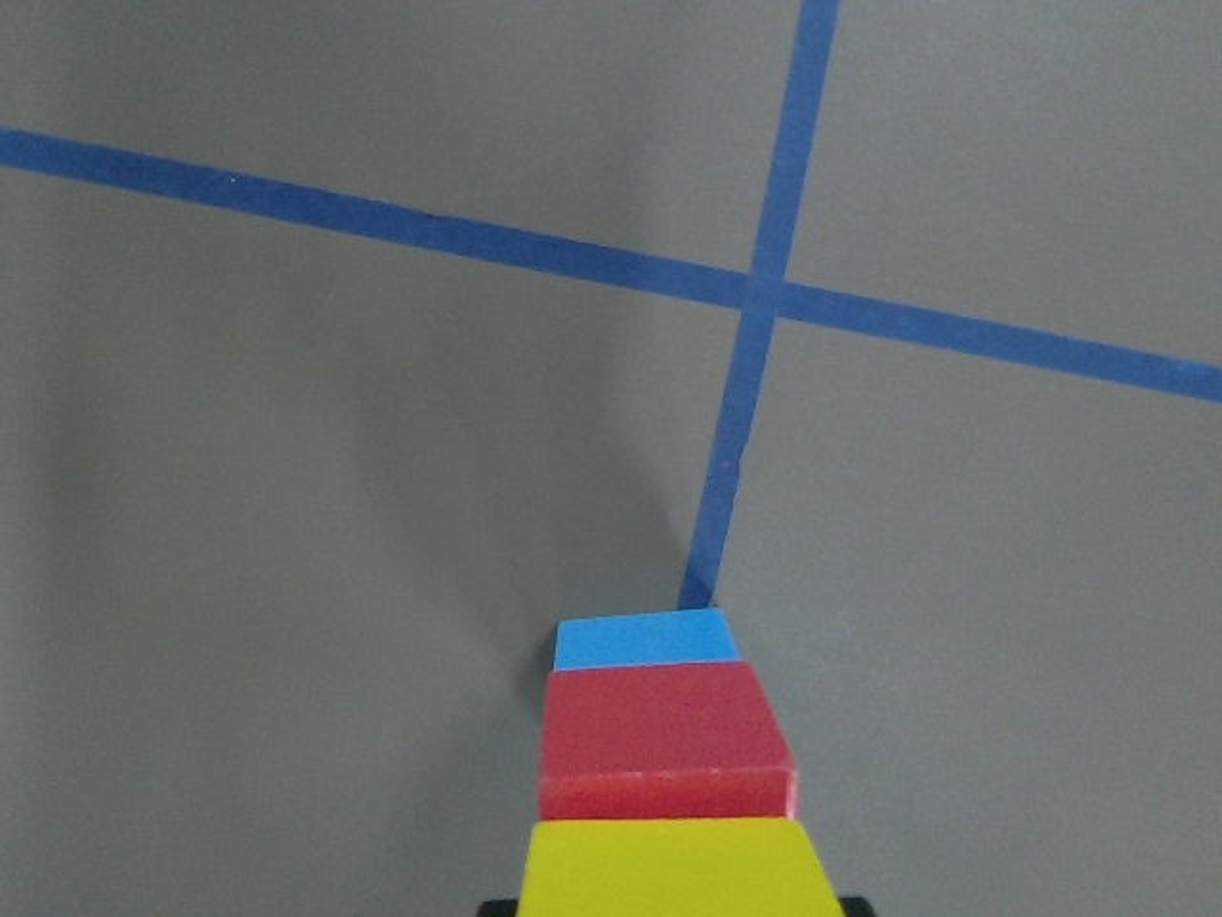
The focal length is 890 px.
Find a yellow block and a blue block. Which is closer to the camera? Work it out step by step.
Yellow block: pixel (669, 868), depth ≈ 14.7 cm
Blue block: pixel (659, 639), depth ≈ 23.9 cm
Compare the depths: 14.7 < 23.9
Closer to the camera: yellow block
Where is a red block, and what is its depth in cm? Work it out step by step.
Location: (642, 740)
Endpoints: (542, 742), (783, 739)
Apparent size = √((783 - 542)² + (742 - 739)²) = 241 px
Real size ≈ 4.9 cm
Distance = focal length · real size / apparent size = 890 · 4.9 / 241 = 18.1 cm
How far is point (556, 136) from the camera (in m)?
0.238
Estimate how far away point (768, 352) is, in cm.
25.1
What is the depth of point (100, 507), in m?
0.250
